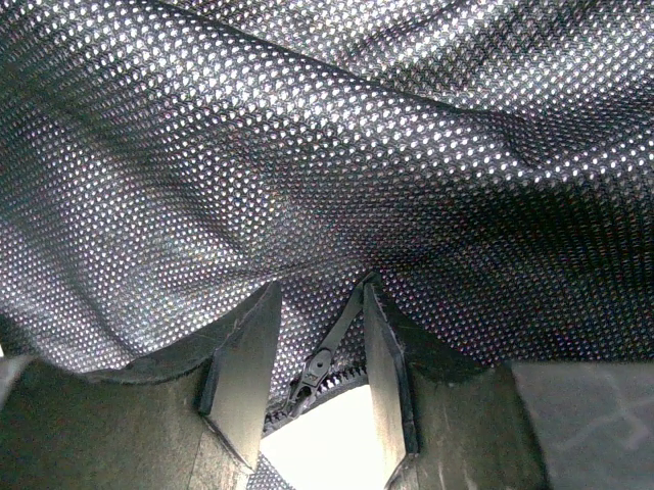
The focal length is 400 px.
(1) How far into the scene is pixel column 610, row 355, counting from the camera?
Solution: About 140 millimeters.
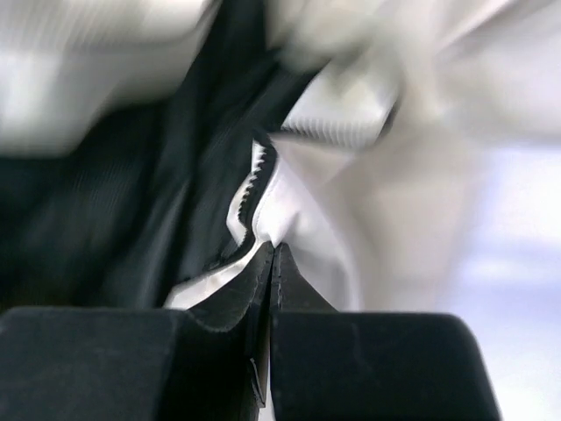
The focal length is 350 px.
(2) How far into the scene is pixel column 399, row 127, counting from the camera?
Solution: About 263 millimeters.
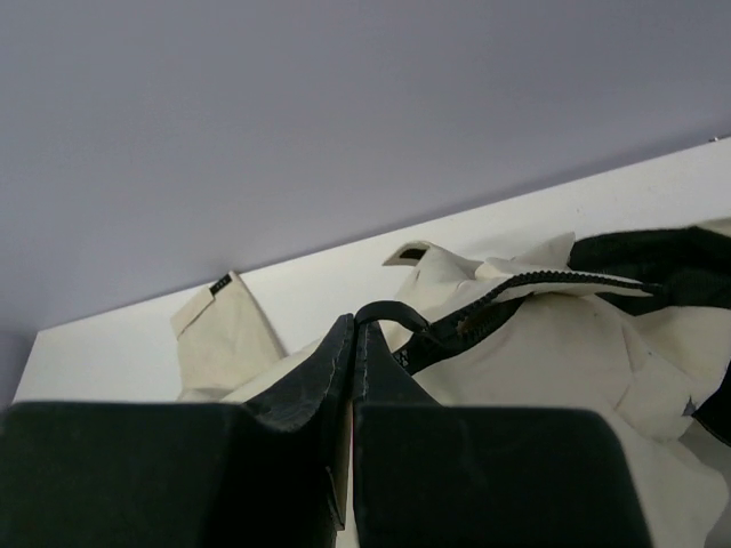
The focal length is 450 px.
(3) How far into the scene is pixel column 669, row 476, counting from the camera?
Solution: About 298 millimeters.
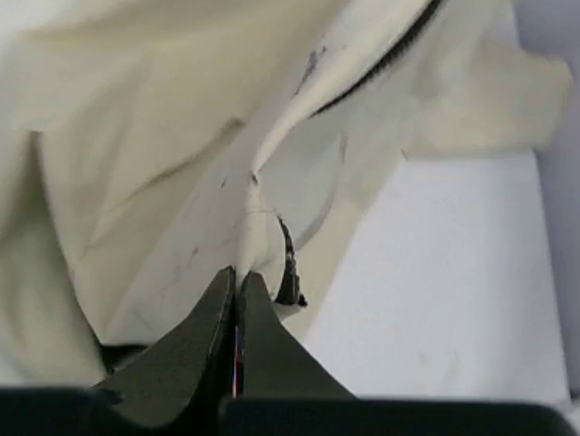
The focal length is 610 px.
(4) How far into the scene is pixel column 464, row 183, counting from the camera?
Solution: About 664 millimeters.
